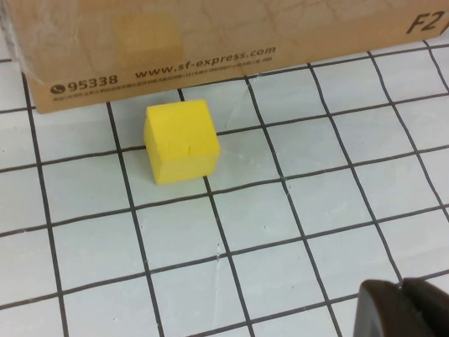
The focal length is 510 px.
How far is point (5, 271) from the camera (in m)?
0.290
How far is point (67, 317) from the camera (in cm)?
28.3
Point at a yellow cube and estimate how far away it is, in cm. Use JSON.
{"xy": [181, 139], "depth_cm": 29.8}
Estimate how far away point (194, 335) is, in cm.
28.7
